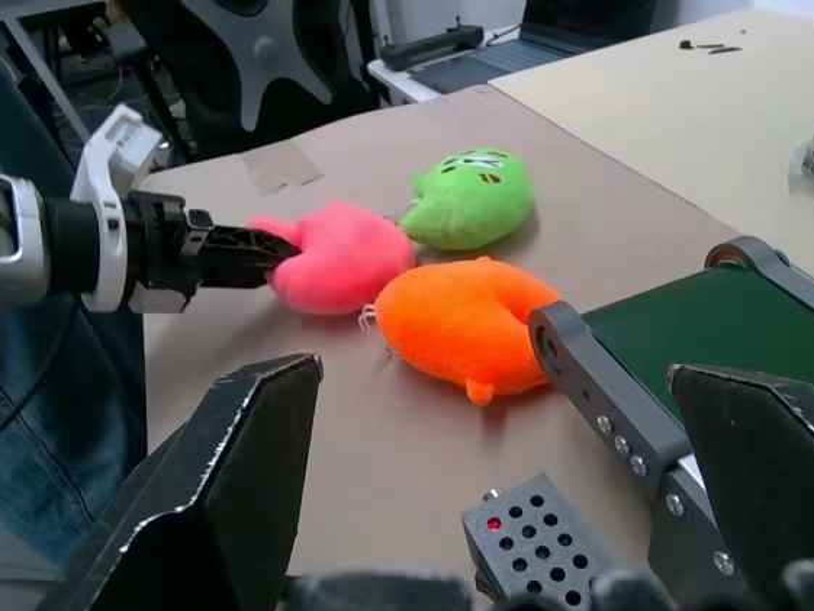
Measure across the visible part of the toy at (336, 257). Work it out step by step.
Physical span ≈ 8.9 cm
Endpoints: (275, 271), (410, 242)
Span in pixels = √((410 − 275)² + (271 − 242)²) = 138 px
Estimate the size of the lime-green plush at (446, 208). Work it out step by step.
Physical span ≈ 10.1 cm
Endpoints: (399, 224), (529, 180)
Span in pixels = √((529 − 399)² + (224 − 180)²) = 137 px
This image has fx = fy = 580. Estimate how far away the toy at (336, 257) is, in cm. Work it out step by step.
Depth = focal length × physical span ÷ span in pixels = 580 × 8.9 ÷ 138 = 37.4 cm
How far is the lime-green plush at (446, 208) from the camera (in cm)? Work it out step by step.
Depth = focal length × physical span ÷ span in pixels = 580 × 10.1 ÷ 137 = 42.8 cm
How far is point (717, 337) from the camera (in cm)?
24.1
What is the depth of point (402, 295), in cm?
31.3
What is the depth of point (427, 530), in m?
0.26
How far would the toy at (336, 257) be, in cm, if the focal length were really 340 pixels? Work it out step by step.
Depth = focal length × physical span ÷ span in pixels = 340 × 8.9 ÷ 138 = 21.9 cm
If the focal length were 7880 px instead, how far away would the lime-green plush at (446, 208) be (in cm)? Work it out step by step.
Depth = focal length × physical span ÷ span in pixels = 7880 × 10.1 ÷ 137 = 580.9 cm
